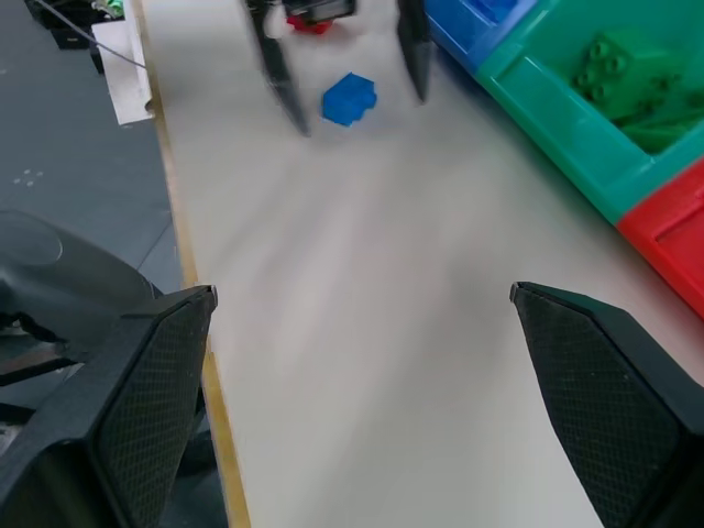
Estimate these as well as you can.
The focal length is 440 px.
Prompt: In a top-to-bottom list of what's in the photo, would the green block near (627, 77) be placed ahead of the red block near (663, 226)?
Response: yes

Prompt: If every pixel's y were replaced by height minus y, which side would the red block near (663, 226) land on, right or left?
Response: right

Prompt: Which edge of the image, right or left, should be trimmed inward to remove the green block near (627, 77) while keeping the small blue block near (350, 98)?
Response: right

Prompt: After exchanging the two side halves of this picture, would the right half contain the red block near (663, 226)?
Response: no

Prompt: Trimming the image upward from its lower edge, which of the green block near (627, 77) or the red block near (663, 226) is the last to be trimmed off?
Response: the green block

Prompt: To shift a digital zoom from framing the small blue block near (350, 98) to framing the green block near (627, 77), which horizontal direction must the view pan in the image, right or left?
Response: right

